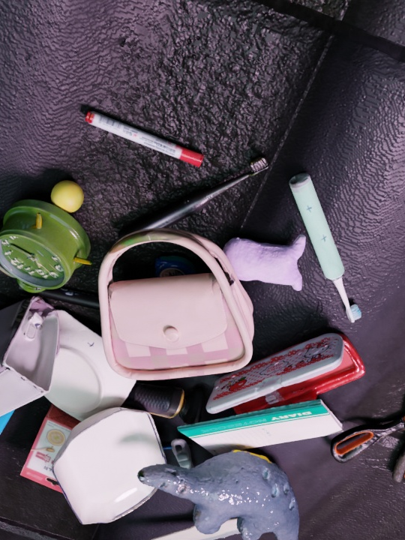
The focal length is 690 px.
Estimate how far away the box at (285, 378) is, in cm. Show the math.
Edges: (208, 413), (356, 350)
True size across the view ~ 21.9 cm
Size in the image = sqrt((356 - 208)**2 + (413 - 350)**2) = 161 px
Depth = focal length * true size / size in the image = 690 * 21.9 / 161 = 93.9 cm
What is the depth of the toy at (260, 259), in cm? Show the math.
Edges: (223, 250), (304, 250)
True size across the view ~ 10.2 cm
Size in the image = 304 - 223 = 81 px
Depth = focal length * true size / size in the image = 690 * 10.2 / 81 = 86.9 cm
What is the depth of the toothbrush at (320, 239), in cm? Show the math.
Edges: (297, 174), (352, 323)
True size across the view ~ 19.9 cm
Size in the image = sqrt((352 - 297)**2 + (323 - 174)**2) = 159 px
Depth = focal length * true size / size in the image = 690 * 19.9 / 159 = 86.4 cm
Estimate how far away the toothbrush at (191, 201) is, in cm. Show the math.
Edges: (123, 236), (266, 159)
True size across the view ~ 19.9 cm
Size in the image = sqrt((266 - 123)**2 + (236 - 159)**2) = 162 px
Depth = focal length * true size / size in the image = 690 * 19.9 / 162 = 84.8 cm
